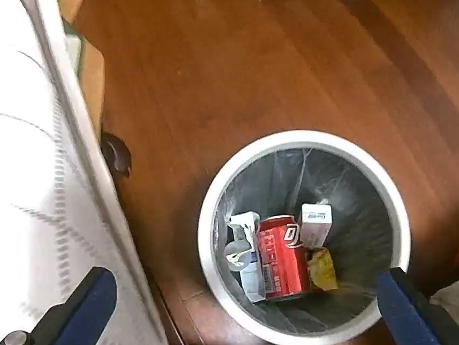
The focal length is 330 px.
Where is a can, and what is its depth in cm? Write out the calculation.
Pixel: (282, 257)
Endpoints: (276, 215), (289, 298)
Apparent span = √((289 - 276)² + (298 - 215)²) = 84 px
True span ≈ 11.1 cm
Distance = focal length × true span / apparent span = 330 × 11.1 / 84 = 43.6 cm
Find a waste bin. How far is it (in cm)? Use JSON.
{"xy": [282, 172], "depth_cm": 44.0}
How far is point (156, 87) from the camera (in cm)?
70.0
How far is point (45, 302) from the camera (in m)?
0.153
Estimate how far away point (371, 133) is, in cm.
70.7
